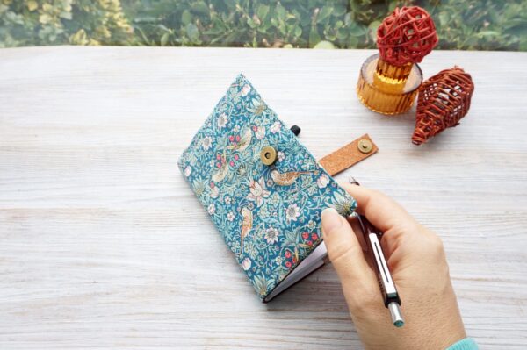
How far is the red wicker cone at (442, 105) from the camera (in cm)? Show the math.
Edge pixels: (462, 69), (412, 143)
True size ~ 9.6 cm
Apparent size = sqrt((462 - 412)**2 + (143 - 69)**2) = 89 px
Focal length ~ 370 px
Depth = focal length * true size / apparent size = 370 * 9.6 / 89 = 39.9 cm
